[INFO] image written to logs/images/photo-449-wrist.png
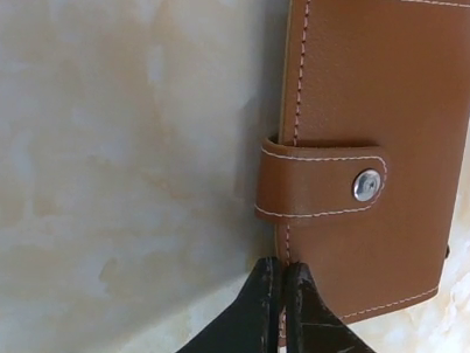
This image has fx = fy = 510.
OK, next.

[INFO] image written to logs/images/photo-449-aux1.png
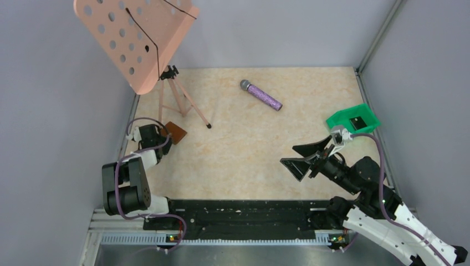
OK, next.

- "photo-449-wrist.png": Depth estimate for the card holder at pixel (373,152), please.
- 14.4 centimetres
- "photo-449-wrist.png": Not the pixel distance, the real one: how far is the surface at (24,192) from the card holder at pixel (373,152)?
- 9.2 centimetres
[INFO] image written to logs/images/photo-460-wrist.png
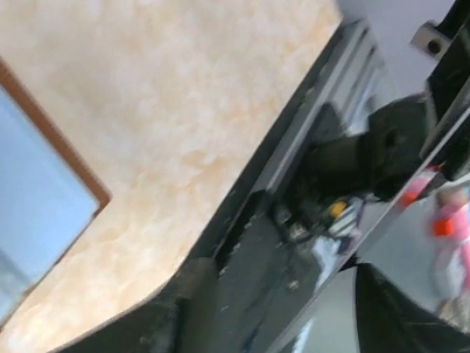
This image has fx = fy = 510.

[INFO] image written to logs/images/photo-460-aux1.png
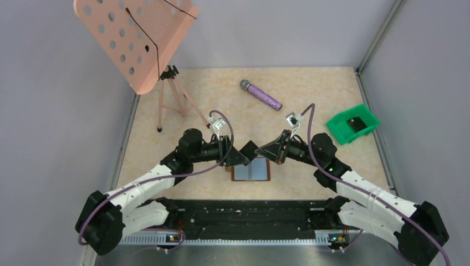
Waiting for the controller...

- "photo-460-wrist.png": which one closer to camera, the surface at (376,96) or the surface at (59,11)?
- The surface at (59,11)
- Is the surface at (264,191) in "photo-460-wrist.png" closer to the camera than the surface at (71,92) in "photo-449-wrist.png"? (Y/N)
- N
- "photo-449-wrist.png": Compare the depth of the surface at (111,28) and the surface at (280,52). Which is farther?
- The surface at (280,52)
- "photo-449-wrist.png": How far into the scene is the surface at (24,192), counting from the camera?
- 11.7 centimetres
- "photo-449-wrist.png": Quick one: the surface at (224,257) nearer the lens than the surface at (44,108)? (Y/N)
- N
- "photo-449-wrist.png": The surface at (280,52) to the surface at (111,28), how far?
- 4.6 centimetres
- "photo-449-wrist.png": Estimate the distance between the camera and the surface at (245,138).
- 14.1 centimetres
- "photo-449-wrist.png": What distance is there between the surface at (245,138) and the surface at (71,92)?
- 4.7 centimetres
